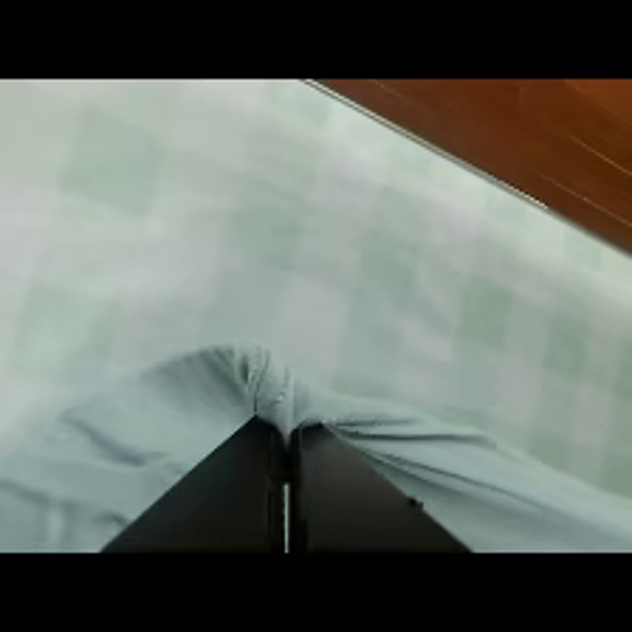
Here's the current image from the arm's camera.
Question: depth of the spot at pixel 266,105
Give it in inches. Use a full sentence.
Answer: Looking through the camera, the spot at pixel 266,105 is about 12.8 inches away.

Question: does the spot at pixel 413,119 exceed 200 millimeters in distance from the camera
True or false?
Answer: true

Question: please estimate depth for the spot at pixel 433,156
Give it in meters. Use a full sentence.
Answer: The camera sees the spot at pixel 433,156 at a depth of 0.378 meters.

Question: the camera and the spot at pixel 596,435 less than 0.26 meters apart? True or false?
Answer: false

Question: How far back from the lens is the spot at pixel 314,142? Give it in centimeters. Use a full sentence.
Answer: The distance from the camera to the spot at pixel 314,142 is 33.9 centimeters.

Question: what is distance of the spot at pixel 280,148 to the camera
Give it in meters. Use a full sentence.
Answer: Looking through the camera, the spot at pixel 280,148 is about 0.330 meters away.

